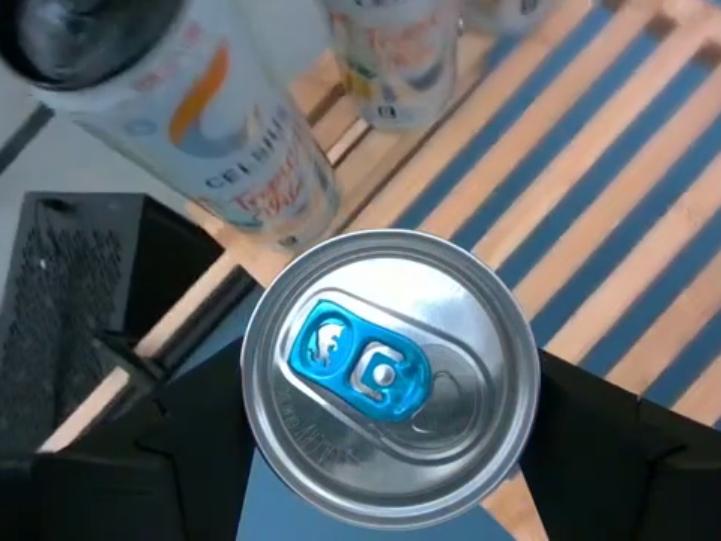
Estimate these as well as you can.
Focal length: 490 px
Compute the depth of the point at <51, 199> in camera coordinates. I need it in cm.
78.5
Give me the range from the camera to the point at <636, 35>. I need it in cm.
24.5
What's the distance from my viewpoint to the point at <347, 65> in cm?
20.2
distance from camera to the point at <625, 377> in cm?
23.3
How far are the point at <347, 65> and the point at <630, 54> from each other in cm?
14.6
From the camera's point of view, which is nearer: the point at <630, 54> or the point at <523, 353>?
point at <523, 353>
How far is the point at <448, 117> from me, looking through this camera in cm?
25.2
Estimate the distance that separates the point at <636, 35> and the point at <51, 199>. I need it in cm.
84.8
